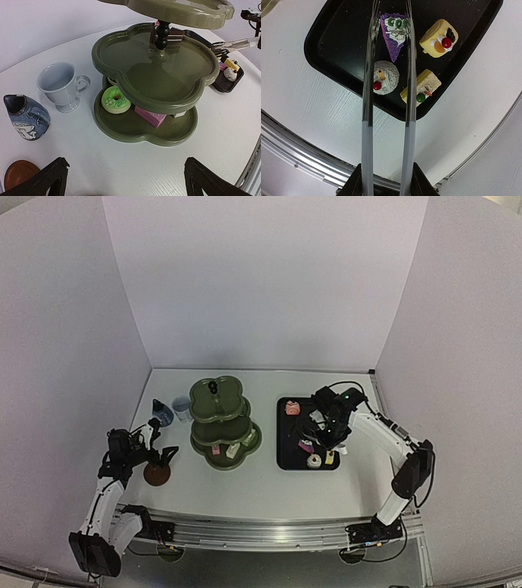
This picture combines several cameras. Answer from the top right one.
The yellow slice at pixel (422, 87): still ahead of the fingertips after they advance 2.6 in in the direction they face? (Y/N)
Y
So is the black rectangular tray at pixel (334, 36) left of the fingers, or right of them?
left
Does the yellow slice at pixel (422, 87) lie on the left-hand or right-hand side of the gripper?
right
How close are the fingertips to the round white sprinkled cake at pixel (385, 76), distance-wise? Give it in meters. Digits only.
0.140
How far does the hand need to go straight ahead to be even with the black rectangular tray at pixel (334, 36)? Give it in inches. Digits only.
6.7
